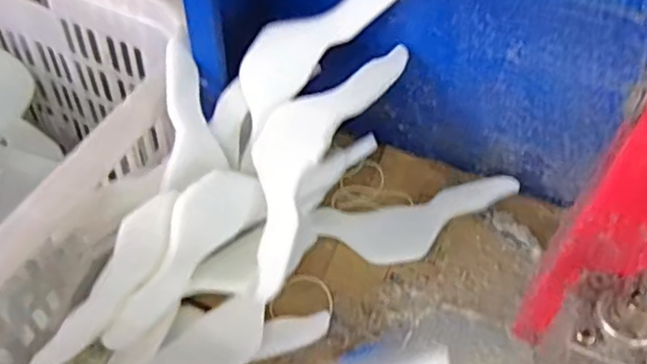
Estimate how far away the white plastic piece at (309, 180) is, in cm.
56.8
